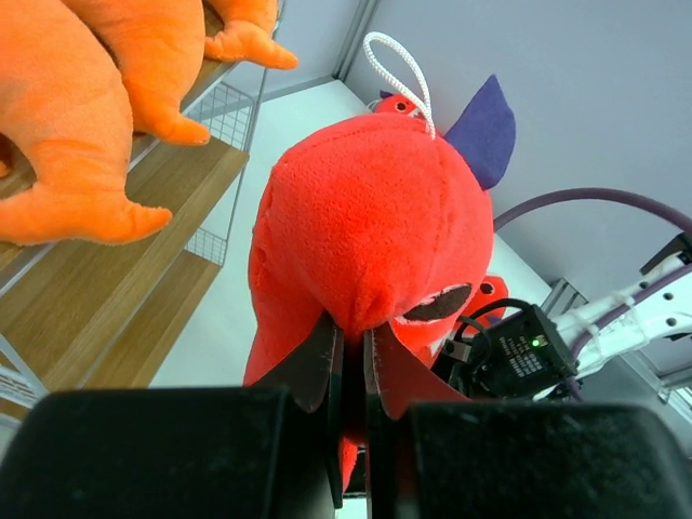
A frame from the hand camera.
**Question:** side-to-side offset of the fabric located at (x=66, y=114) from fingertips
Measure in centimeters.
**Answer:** 10.6 to the left

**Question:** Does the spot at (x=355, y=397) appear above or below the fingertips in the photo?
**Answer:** below

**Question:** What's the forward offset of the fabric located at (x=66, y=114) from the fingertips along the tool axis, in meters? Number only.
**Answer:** 0.057

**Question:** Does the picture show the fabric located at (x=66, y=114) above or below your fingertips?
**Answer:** above

